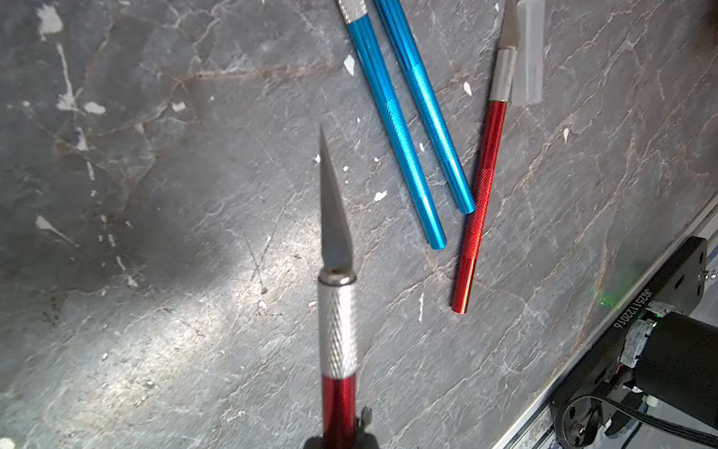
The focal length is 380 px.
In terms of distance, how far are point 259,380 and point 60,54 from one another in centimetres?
11.4

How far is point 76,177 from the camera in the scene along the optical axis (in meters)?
0.10

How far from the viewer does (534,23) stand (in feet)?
0.56

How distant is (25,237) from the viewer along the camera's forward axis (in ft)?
0.32

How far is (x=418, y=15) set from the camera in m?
0.15

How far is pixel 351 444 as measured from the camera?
81 mm

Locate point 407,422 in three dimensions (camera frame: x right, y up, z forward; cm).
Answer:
(2.5, -9.6, 19.5)

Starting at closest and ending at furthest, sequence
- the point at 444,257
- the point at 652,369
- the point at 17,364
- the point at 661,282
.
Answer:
the point at 17,364 < the point at 444,257 < the point at 652,369 < the point at 661,282

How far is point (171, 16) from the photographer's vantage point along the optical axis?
105 mm

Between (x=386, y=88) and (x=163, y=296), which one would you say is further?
(x=386, y=88)

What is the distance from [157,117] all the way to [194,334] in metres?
0.07

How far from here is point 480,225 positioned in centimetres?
18.1

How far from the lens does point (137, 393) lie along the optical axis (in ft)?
0.39

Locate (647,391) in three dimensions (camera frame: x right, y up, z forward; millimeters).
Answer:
(215, -118, 293)

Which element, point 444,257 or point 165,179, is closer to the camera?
point 165,179

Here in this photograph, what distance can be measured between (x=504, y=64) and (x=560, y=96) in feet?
0.17

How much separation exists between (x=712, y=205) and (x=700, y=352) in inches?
5.80

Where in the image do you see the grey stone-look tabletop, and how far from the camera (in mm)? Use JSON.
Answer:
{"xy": [31, 274], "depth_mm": 99}
